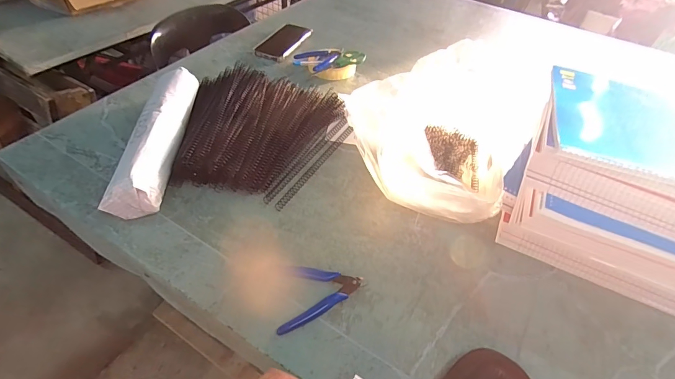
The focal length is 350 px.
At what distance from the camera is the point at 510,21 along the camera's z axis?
1.07 meters

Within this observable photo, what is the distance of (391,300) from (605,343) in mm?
257

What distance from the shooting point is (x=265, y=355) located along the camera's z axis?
38.5 cm

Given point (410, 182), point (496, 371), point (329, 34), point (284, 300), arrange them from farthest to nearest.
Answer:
1. point (329, 34)
2. point (410, 182)
3. point (284, 300)
4. point (496, 371)

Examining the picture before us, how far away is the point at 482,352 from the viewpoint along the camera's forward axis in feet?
1.25

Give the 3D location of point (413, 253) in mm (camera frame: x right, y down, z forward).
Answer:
(106, 89, 483)

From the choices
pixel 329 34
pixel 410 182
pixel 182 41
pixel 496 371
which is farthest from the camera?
pixel 182 41

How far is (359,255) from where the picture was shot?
0.48 m

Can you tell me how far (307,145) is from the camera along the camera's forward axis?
609 mm

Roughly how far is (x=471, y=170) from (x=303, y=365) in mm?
412

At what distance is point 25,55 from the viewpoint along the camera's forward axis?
1061mm

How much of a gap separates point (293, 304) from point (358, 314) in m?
0.08

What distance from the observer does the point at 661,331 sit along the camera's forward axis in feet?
1.42

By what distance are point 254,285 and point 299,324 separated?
0.08m

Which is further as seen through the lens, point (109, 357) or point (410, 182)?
point (109, 357)

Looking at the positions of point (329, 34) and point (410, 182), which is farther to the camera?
point (329, 34)

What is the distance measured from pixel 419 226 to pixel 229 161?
0.30 meters

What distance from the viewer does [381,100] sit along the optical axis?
646 mm

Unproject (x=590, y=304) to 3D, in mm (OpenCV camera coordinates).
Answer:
(328, 150, 451)

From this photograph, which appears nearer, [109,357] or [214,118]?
[214,118]

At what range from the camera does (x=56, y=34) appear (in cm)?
111.1

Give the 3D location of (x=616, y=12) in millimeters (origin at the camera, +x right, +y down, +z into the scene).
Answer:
(1686, -1071, 2105)

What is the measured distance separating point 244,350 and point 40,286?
1426mm
